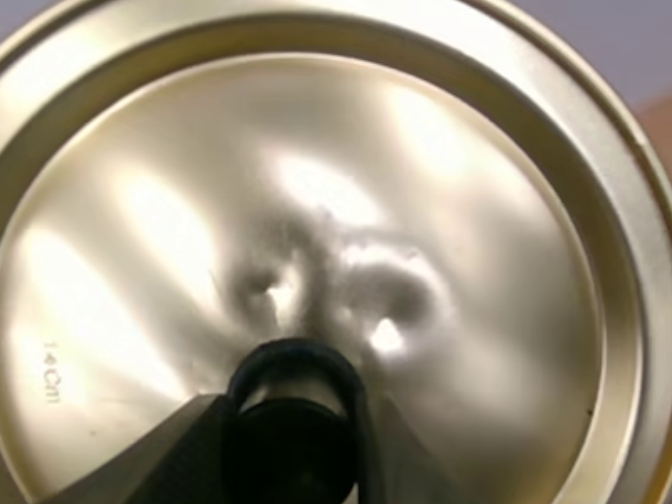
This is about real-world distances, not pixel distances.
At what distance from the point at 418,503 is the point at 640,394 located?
0.291 ft

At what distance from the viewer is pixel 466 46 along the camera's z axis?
0.458 feet

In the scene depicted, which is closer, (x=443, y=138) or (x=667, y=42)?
(x=443, y=138)

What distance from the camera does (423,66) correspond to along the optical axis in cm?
14.6

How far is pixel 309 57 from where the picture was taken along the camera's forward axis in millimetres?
149

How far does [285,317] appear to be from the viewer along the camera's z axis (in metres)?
0.15

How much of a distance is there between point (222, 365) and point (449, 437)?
2.12 inches

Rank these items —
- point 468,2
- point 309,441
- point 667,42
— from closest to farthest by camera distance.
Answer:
point 309,441, point 468,2, point 667,42

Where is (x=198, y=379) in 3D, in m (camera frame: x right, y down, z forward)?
(-0.030, 0.028, 0.146)

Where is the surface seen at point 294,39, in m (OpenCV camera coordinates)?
(-0.009, -0.047, 0.145)

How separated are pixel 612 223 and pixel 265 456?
89 mm

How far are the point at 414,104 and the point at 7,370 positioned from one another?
110mm

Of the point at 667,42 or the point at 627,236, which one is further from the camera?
the point at 667,42

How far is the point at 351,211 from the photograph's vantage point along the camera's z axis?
0.15m

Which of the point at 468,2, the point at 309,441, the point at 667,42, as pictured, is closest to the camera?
the point at 309,441

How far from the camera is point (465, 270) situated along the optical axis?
0.484 ft

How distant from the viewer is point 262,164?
5.81 inches

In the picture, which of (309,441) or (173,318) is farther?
(173,318)

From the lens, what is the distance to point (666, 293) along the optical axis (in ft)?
0.46

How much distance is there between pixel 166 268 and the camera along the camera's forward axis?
0.481 feet

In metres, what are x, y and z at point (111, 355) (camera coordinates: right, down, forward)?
(-0.050, 0.023, 0.148)

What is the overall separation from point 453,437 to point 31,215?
4.26 inches

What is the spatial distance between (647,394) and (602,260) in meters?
0.03
